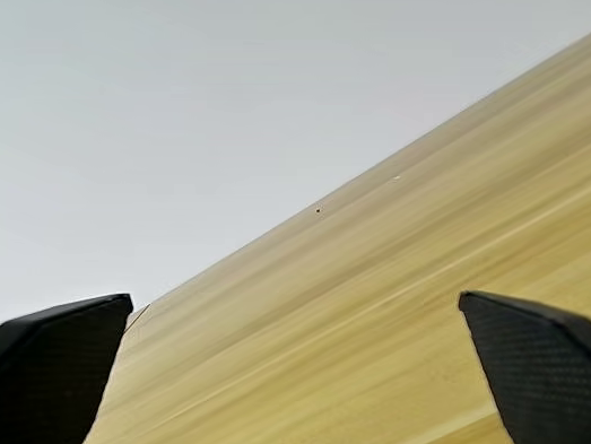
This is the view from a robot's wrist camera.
(1) From this vantage point, how far off is the surface at (189, 273)?
Solution: 62.6 cm
(2) From this vantage point, how far off is the plain pale grey wall at (145, 80)?
Solution: 53.5 cm
(3) From this vantage point, how far off is the surface at (503, 52)?
Solution: 56.2 cm
(4) From this vantage point, how far off is the surface at (454, 190)?
Solution: 35.0 cm
(5) From this vantage point, how far off is the surface at (237, 382)?
Solution: 24.6 cm
(6) From this vantage point, how far off is the surface at (189, 218)?
Solution: 59.6 cm
(7) What is the Euclidean distance between the plain pale grey wall at (145, 80) and the surface at (237, 382)?
Solution: 47.7 cm
(8) What depth does the camera see the surface at (476, 133) at?
Solution: 45.9 cm
